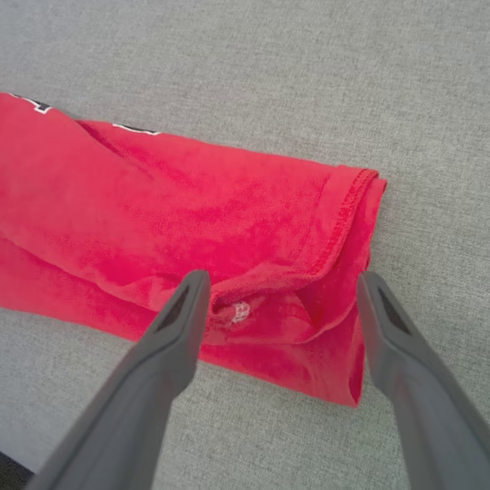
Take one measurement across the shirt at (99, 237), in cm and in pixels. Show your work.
True size ≈ 11.9 cm
Endpoints: (76, 323), (129, 128)
Size in pixels = √((129 − 76)² + (323 − 128)²) = 202 px
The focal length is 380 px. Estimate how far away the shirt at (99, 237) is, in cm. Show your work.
Distance from the camera = focal length × true size ÷ size in pixels = 380 × 11.9 ÷ 202 = 22.4 cm
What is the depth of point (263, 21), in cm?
25.8
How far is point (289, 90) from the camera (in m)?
0.234
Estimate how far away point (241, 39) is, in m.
0.256
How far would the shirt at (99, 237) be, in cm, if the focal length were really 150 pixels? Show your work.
Distance from the camera = focal length × true size ÷ size in pixels = 150 × 11.9 ÷ 202 = 8.8 cm
